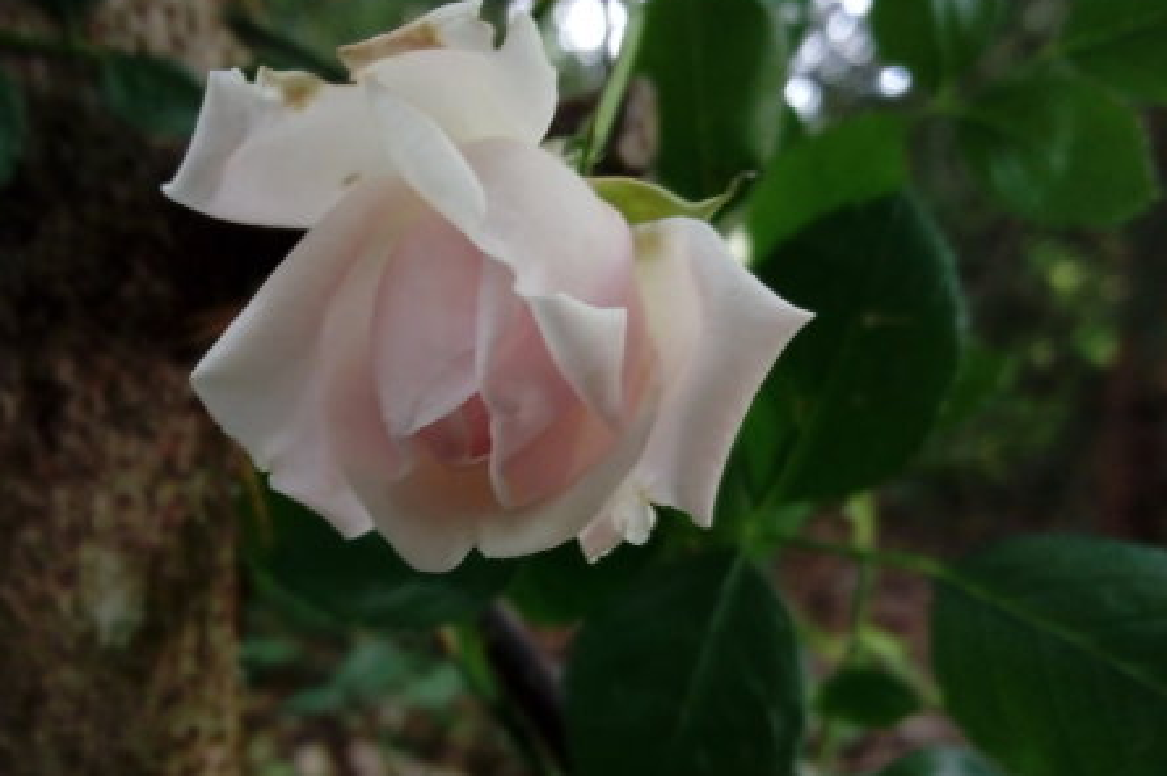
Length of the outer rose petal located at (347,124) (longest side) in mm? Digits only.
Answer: 37
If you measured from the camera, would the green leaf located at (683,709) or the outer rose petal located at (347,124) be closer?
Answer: outer rose petal
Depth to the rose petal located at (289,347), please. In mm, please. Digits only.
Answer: 165
